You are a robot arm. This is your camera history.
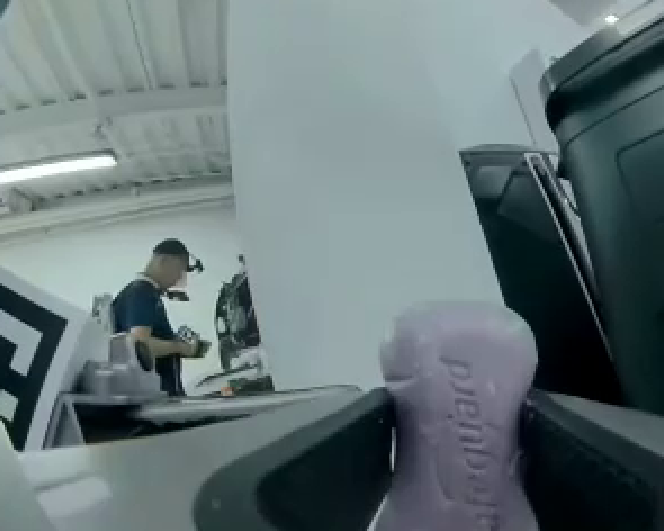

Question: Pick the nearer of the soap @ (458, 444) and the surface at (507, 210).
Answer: soap @ (458, 444)

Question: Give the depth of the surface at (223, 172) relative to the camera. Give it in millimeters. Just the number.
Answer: 3901

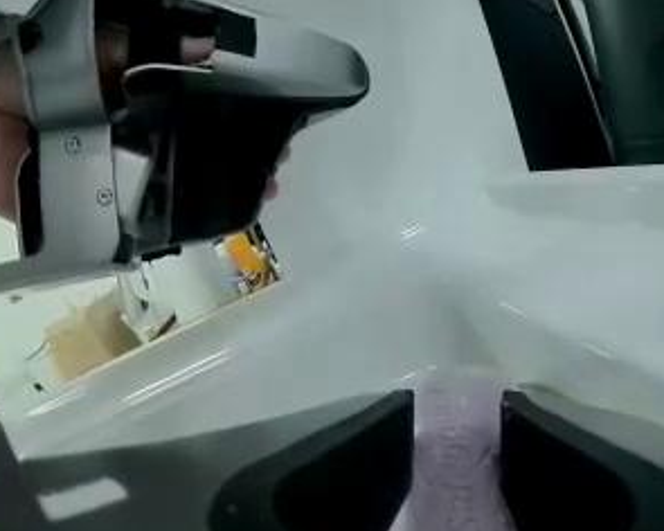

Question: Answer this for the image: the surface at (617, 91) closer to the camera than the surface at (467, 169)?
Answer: No

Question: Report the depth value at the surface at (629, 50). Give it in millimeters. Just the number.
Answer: 274

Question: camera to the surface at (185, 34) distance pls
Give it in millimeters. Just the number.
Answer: 118

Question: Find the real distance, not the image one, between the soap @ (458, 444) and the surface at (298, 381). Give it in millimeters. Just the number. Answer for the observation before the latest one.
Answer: 195

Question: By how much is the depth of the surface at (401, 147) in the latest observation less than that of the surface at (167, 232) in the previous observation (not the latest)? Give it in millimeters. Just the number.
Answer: 3523

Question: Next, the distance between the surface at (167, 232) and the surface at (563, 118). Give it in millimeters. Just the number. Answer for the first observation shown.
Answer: 3967

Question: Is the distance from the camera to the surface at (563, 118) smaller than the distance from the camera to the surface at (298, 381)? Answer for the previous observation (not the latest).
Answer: No

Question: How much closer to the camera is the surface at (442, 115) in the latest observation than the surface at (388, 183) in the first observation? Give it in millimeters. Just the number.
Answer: 63

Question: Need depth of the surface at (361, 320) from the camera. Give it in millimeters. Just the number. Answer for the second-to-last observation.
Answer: 294

